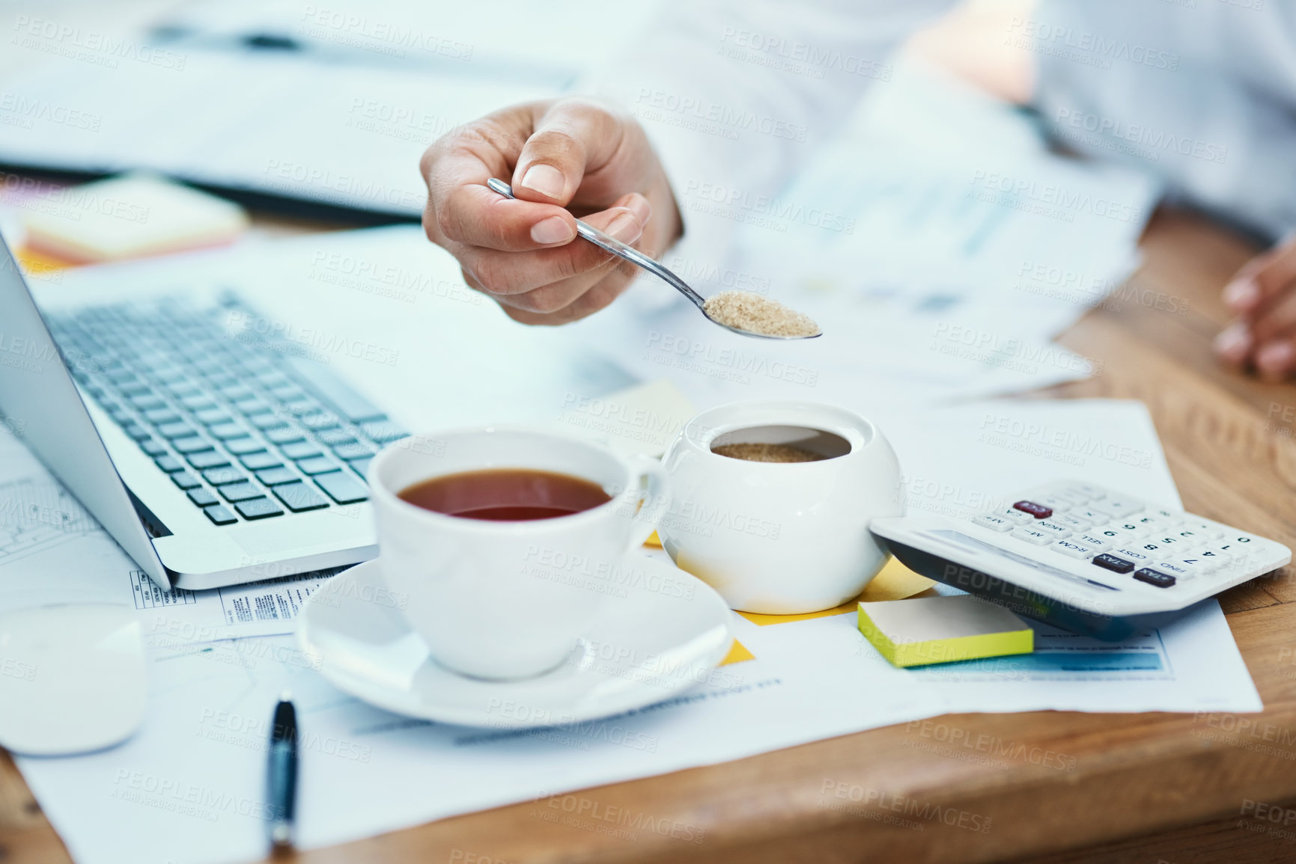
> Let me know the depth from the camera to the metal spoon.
658 mm
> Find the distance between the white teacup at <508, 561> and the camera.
507 mm
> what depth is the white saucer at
527 mm
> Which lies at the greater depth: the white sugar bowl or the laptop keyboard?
the laptop keyboard
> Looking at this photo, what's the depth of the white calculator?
581 mm
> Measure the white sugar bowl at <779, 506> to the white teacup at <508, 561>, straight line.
113 mm
